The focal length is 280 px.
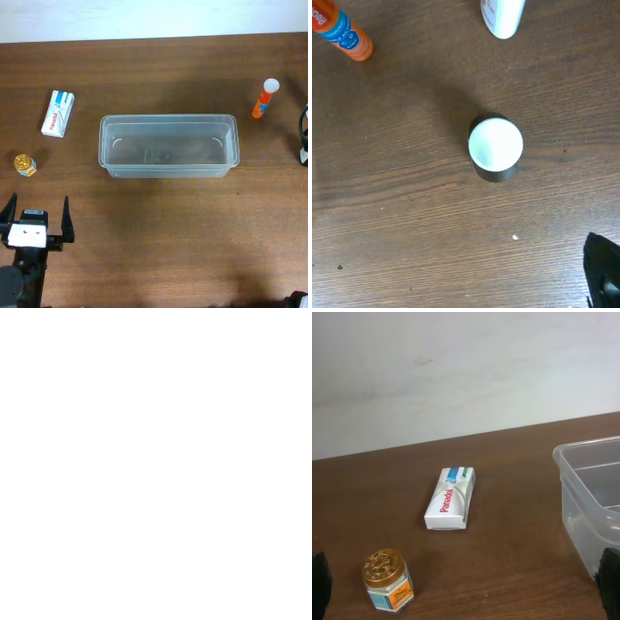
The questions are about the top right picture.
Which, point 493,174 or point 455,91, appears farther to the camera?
point 455,91

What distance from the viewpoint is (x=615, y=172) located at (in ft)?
0.859

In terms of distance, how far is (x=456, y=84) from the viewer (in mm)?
270

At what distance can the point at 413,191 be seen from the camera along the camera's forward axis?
0.272 m

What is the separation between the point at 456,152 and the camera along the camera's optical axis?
0.886 feet

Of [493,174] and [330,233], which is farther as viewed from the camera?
[330,233]

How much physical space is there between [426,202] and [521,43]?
175 mm

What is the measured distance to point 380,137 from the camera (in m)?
0.275

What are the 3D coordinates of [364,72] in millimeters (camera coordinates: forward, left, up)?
(276, 105, 84)

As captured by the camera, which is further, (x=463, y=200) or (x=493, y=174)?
(x=463, y=200)

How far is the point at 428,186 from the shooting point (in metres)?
0.272

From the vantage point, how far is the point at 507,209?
26.7cm

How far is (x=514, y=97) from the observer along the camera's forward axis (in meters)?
0.267

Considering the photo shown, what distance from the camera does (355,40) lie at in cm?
23.8

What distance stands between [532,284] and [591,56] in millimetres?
213

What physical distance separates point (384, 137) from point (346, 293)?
0.168m

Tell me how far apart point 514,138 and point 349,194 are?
197 millimetres

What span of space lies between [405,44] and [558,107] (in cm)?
15.9

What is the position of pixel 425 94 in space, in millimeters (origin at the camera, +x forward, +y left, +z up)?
(272, 41, 59)

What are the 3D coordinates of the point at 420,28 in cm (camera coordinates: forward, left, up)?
(27.2, 4.6, 12.5)

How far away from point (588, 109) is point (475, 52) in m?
0.116
